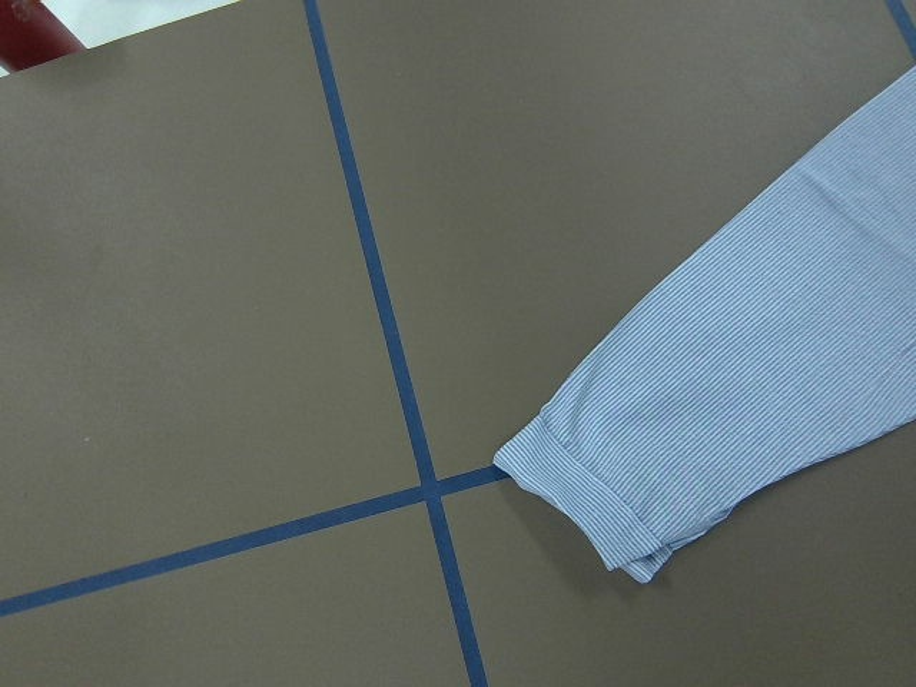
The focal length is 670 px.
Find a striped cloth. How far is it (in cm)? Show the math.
Position in the image: (765, 361)
Opposite edges: (694, 254), (861, 443)
Size in pixels = √((861 - 694)² + (443 - 254)²) = 252 px
Actual size ≈ 15.2 cm
Depth = focal length · actual size / size in pixels = 670 · 15.2 / 252 = 40.4 cm
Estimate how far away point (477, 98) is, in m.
0.48
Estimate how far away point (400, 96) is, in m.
0.48
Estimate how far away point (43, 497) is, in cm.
44.4
